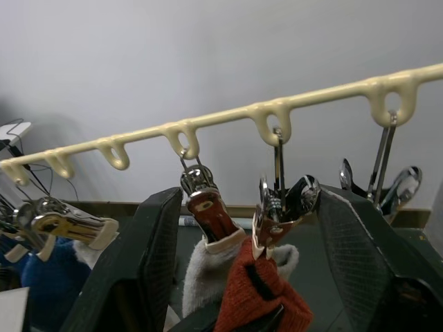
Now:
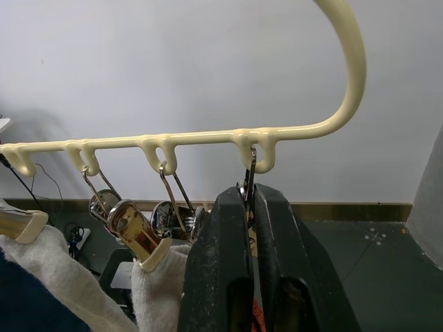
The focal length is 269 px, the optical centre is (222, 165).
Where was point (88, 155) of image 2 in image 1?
moved
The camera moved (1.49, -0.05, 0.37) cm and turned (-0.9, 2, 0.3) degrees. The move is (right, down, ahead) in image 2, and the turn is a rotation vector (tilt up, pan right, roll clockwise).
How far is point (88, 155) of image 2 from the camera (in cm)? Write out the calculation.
Match in image 1: it moved, so can't triangulate
Depth ≈ 13.8 cm
